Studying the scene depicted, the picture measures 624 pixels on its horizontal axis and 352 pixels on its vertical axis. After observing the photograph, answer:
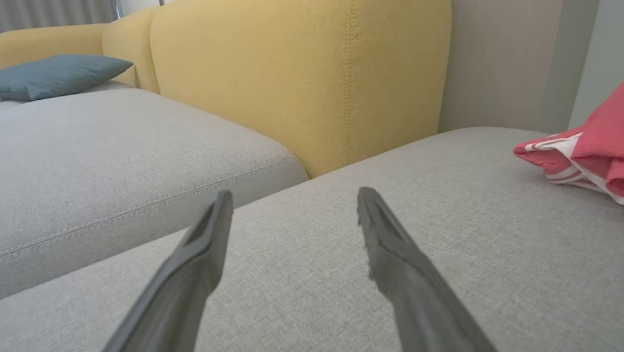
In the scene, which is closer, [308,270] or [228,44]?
[308,270]

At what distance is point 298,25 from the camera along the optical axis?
54.3cm

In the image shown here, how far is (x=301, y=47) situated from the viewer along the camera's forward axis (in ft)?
1.81

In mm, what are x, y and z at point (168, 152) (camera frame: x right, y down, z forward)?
(-231, -37, 499)

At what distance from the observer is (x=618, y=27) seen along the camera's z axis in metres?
0.65

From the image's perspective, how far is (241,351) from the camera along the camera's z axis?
0.16 meters

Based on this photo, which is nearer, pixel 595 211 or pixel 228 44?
pixel 595 211

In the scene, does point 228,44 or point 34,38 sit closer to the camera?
point 228,44

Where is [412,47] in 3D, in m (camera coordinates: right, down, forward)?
(0.173, -0.223, 0.556)

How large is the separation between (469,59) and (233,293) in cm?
65.9

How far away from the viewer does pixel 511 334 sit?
163 mm

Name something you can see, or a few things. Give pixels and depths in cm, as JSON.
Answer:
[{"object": "yellow backrest", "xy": [298, 46], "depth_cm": 55.5}]

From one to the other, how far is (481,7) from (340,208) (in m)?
0.56

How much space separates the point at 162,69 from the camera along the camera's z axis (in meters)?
1.21

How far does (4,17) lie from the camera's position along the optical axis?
2.37 metres

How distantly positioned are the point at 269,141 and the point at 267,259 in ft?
1.28

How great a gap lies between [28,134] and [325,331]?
0.77 metres

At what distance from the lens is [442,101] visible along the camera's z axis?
0.71 metres
